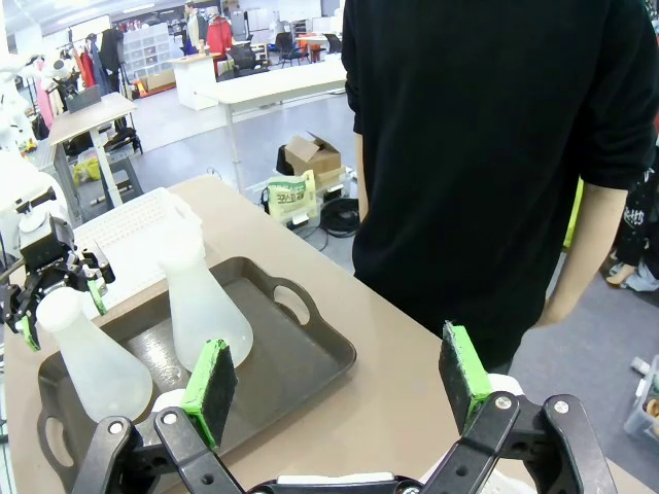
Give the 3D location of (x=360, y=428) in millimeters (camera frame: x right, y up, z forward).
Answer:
(34, -189, 377)

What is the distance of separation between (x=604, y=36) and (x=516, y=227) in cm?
23.7

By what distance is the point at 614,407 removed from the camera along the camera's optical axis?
43.66 inches

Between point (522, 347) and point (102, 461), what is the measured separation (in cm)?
165.6

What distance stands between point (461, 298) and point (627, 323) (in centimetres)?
165.1

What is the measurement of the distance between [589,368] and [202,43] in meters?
6.11

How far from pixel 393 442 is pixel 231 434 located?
0.18 meters

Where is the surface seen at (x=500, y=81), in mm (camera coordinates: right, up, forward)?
(165, 168, 308)

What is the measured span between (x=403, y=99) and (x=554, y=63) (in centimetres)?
17.3

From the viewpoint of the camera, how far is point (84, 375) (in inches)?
12.80

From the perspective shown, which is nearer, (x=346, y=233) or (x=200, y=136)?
(x=346, y=233)

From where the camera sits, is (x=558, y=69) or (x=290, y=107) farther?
(x=290, y=107)

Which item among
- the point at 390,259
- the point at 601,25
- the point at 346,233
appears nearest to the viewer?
the point at 601,25

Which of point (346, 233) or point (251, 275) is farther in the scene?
point (346, 233)

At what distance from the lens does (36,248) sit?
1.087 ft

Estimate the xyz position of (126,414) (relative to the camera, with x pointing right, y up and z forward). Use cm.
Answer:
(-24.0, -18.7, 36.7)

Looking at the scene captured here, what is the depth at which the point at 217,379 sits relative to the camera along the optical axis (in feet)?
0.39

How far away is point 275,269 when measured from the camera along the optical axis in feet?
1.98

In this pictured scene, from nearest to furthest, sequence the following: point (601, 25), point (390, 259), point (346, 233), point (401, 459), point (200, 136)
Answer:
1. point (601, 25)
2. point (401, 459)
3. point (390, 259)
4. point (346, 233)
5. point (200, 136)

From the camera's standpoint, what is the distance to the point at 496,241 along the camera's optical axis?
16.02 inches

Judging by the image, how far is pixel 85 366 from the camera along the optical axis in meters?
0.32

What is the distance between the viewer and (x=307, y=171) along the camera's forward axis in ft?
6.82

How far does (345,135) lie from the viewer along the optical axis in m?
3.58
